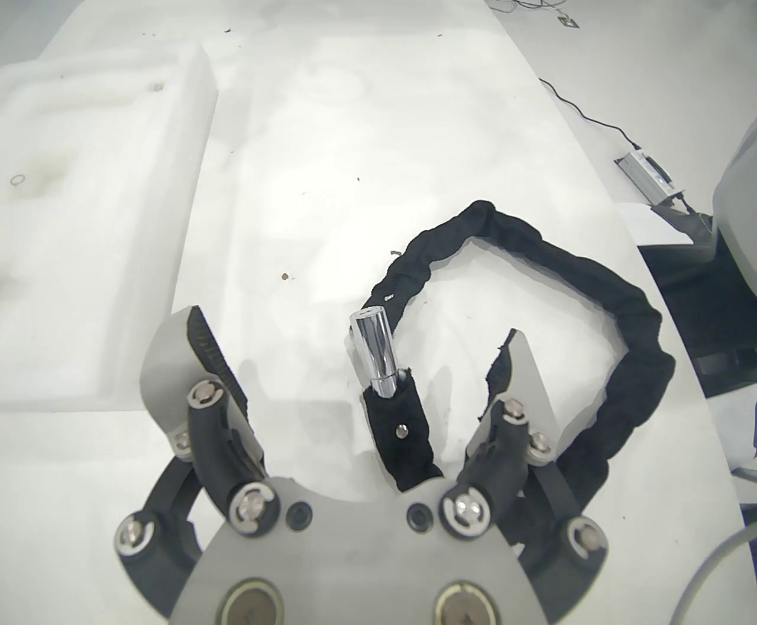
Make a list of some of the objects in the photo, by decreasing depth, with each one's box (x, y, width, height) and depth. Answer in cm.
1. silver power adapter: [615, 149, 68, 57], 105.9 cm
2. white foam block: [0, 45, 217, 366], 19.1 cm
3. small metal ring: [566, 516, 43, 43], 6.3 cm
4. small metal ring: [406, 502, 28, 31], 6.0 cm
5. small metal ring: [114, 514, 41, 43], 5.9 cm

